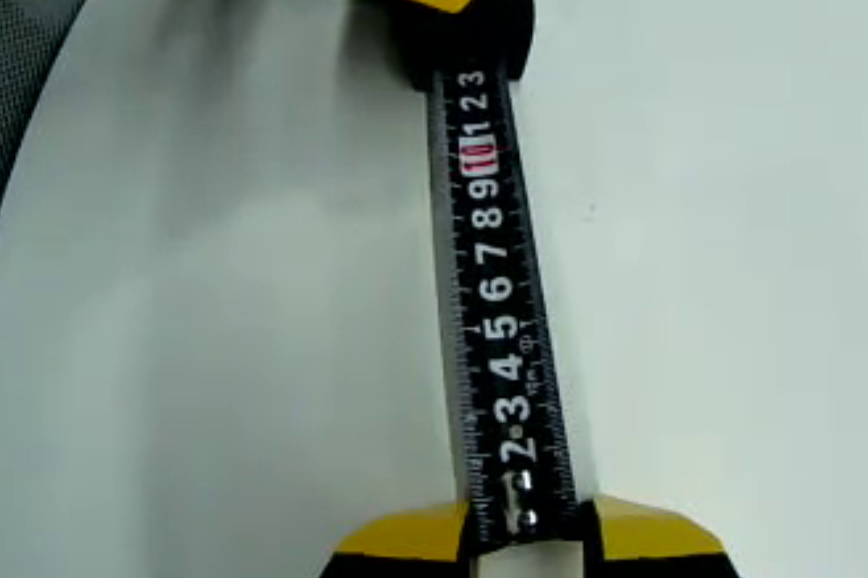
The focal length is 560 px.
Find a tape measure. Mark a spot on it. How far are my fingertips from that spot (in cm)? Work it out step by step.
Where the fingertips would meet: pixel (528, 494), depth ≈ 12.5 cm
Tape measure: pixel (505, 389), depth ≈ 12.6 cm
Forward = object depth - fingertip depth = 12.6 - 12.5 = 0.1 cm
Right of the fingertips ≈ -0.6 cm
Down from the fingertips ≈ -2.7 cm
Distance = √(forward² + right² + down²) = √(0.1² + (-0.6)² + (-2.7)²) = 2.8 cm
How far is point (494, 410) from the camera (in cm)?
12.3
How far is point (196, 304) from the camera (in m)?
0.148
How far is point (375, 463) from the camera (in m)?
0.130
